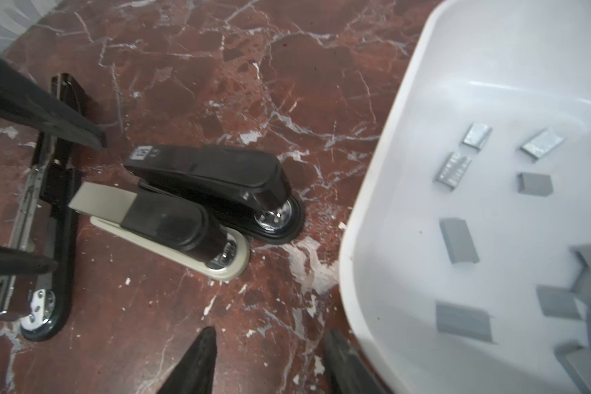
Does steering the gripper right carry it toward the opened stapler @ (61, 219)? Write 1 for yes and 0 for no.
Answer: 0
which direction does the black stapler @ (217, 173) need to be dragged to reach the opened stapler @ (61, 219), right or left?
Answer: left
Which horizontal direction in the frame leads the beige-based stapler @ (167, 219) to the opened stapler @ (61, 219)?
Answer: left
